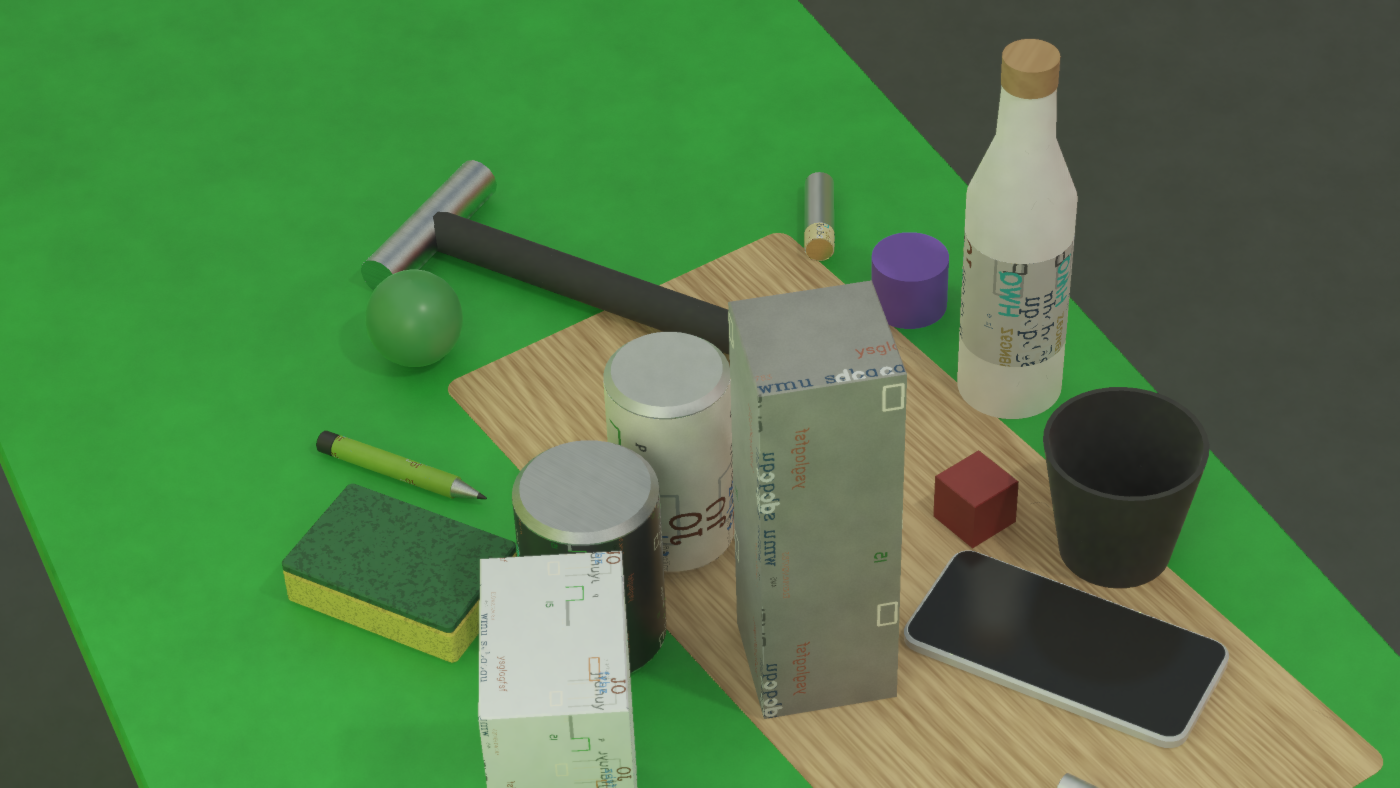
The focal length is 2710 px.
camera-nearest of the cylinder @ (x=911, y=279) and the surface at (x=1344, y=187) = cylinder @ (x=911, y=279)
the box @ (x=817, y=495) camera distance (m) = 1.28
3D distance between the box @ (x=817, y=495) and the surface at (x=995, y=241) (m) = 0.24
